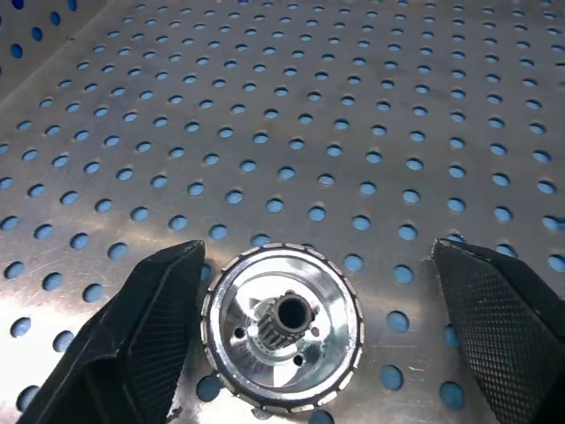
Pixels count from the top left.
How much distance separates the camera from the roller located at (282, 329)?

About 0.078 m from the camera.

How much distance separates the camera from the spot at (374, 73)?

About 0.168 m from the camera.

How much distance separates the camera from the spot at (440, 247)?

About 0.099 m from the camera.

How much distance separates the camera from the spot at (366, 339)?

About 0.099 m from the camera.

How much distance separates the camera from the spot at (214, 88)?

About 0.165 m from the camera.

How much distance separates the camera from the spot at (436, 403)?

About 0.090 m from the camera.

How far is the spot at (371, 89) from me, looking through this camera?

Estimated at 0.162 m.

Compute the depth of the spot at (170, 119) in camera coordinates.

The spot at (170, 119) sits about 0.153 m away.

